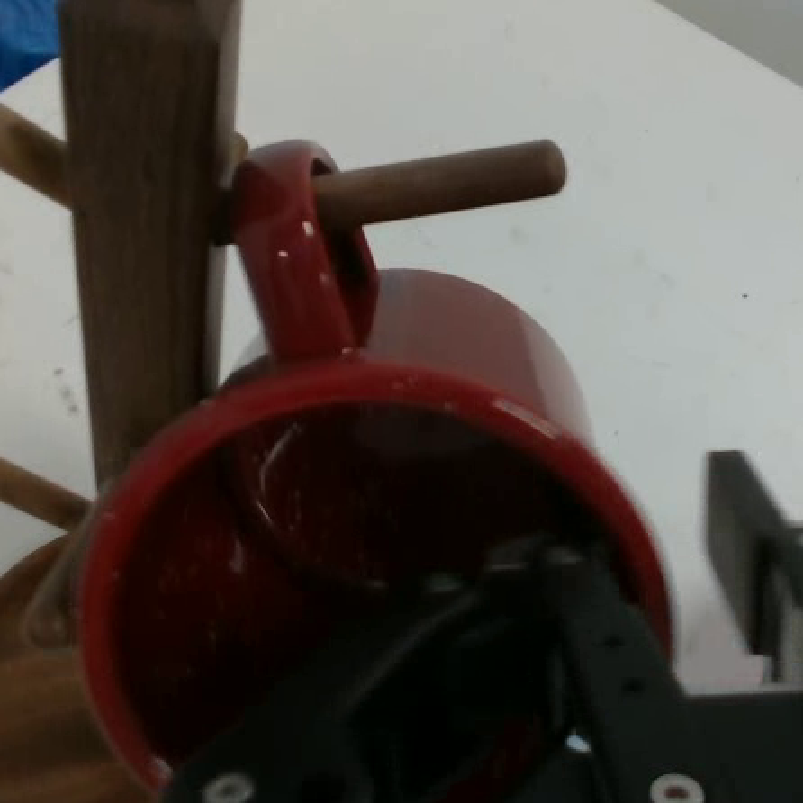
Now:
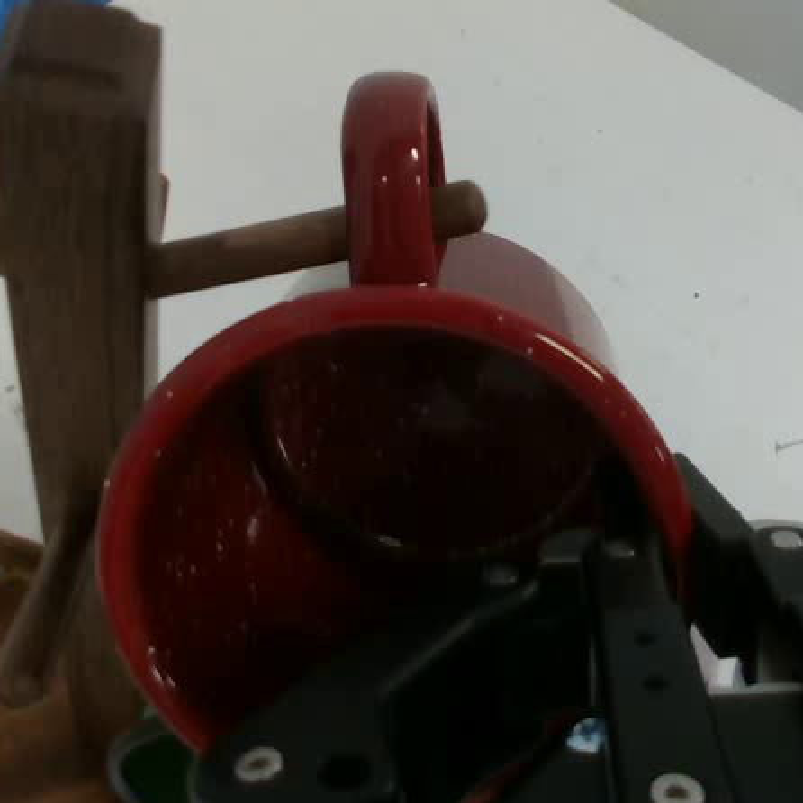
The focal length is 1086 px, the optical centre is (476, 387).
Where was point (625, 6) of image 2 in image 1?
[674, 8]
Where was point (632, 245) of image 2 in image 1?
[680, 244]
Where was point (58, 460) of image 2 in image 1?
[114, 412]
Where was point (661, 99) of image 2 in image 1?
[710, 100]
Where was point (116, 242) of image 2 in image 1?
[183, 175]
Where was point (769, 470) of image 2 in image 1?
out of view
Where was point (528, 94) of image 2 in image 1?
[576, 93]
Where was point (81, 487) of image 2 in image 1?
[137, 443]
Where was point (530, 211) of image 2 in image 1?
[577, 208]
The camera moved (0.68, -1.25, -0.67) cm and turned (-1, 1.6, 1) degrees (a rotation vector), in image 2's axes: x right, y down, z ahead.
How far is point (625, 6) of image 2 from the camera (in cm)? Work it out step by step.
In image 1: (674, 8)
Lens distortion: small
Corrected for the turn = (674, 8) rotated by (1, -1.6, -1) degrees = (637, -15)
Disparity in y = -15 - 6 = -21 px
Pixels from centre = -15 - 387 = -402 px
Depth = (focal length * move down - pixels from centre * move ahead) / disparity = (1086 * (-1.25) - (-402) * (-0.67)) / (-21) = (-1357.5 - 269.34) / (-21) = -1626.84 / (-21) = 77.5 cm
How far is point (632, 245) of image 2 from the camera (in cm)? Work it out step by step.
In image 1: (680, 244)
Lens distortion: small
Corrected for the turn = (680, 244) rotated by (1, -1.6, -1) degrees = (647, 222)
Disparity in y = 222 - 245 = -23 px
Pixels from centre = 222 - 387 = -165 px
Depth = (focal length * move down - pixels from centre * move ahead) / disparity = (1086 * (-1.25) - (-165) * (-0.67)) / (-23) = (-1357.5 - 110.55) / (-23) = -1468.05 / (-23) = 63.8 cm
